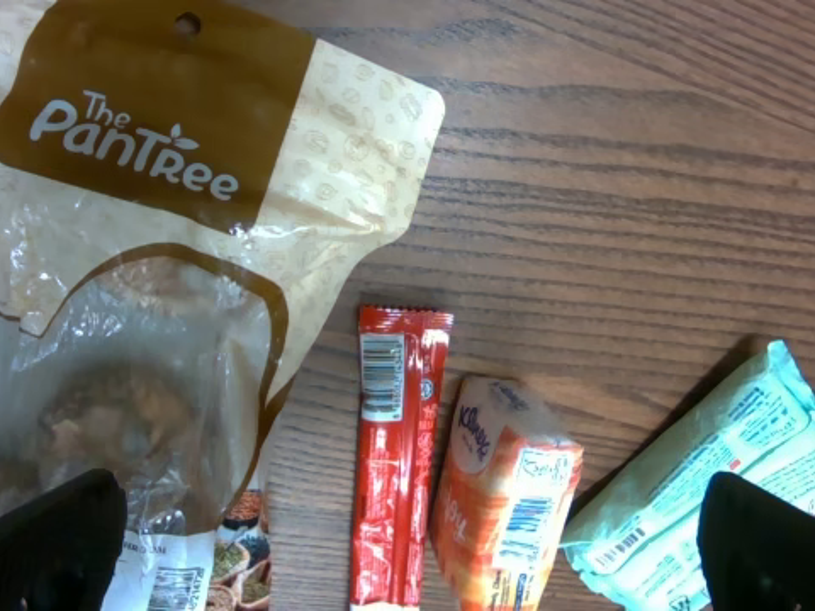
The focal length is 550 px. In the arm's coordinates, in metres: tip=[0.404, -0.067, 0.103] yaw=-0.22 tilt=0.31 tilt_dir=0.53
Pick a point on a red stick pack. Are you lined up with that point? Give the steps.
Red stick pack: at (401, 333)
Spot straight below the gripper: (332, 328)
Offset right in the picture ≈ 0.023 m
Offset up in the picture ≈ 0.000 m
Picture right, in the arm's axes = (cos(yaw), sin(yaw)) = (cos(-0.22), sin(-0.22)) = (0.976, -0.218)
Picture up, in the arm's axes = (-sin(yaw), cos(yaw)) = (0.218, 0.976)
Move = offset right · picture right + offset up · picture up = 0.023 · (0.976, -0.218) + 0.000 · (0.218, 0.976) = (0.022, -0.005) m
New position = tip + move = (0.404, -0.067) + (0.022, -0.005) = (0.426, -0.072) m
Length of the move = √(0.022² + (-0.005)²) = 0.023 m
Lined up (within 0.02 m)? 0.023 ≥ 0.02, so no
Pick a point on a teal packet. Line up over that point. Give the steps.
Teal packet: at (756, 433)
Spot straight below the gripper: (332, 328)
Offset right in the picture ≈ 0.168 m
Offset up in the picture ≈ -0.047 m
Picture right, in the arm's axes = (cos(yaw), sin(yaw)) = (cos(-0.22), sin(-0.22)) = (0.976, -0.218)
Picture up, in the arm's axes = (-sin(yaw), cos(yaw)) = (0.218, 0.976)
Move = offset right · picture right + offset up · picture up = 0.168 · (0.976, -0.218) + (-0.047) · (0.218, 0.976) = (0.154, -0.082) m
New position = tip + move = (0.404, -0.067) + (0.154, -0.082) = (0.558, -0.149) m
Length of the move = √(0.154² + (-0.082)²) = 0.174 m
Already lined up (within 0.02 m)? 0.174 ≥ 0.02, so no
